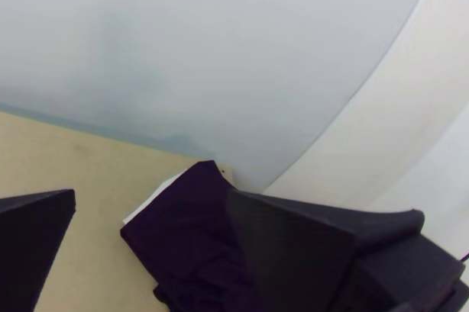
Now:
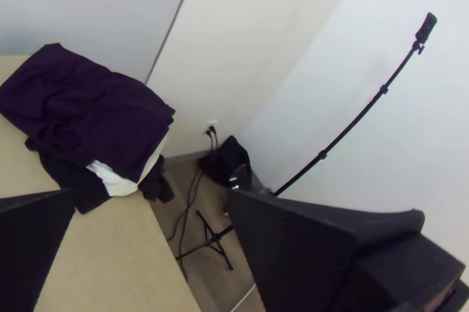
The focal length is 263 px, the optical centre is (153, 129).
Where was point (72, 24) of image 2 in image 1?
[221, 121]
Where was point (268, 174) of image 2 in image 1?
hidden
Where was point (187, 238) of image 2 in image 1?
out of view
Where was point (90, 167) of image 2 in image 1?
out of view
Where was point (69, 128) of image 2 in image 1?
[217, 300]
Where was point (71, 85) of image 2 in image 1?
[230, 245]
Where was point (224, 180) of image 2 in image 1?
hidden
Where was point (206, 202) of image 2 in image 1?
hidden
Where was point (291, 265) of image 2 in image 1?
on the gripper
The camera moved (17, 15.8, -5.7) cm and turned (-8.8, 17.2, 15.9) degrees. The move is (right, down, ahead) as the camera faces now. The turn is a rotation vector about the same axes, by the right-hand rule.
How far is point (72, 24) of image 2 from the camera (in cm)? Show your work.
Match in image 1: (221, 121)
Lens distortion: too large to triangulate
Estimated depth ≈ 63.6 cm
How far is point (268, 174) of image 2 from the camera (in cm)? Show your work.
Match in image 1: hidden, so can't triangulate
Estimated depth ≈ 167.7 cm
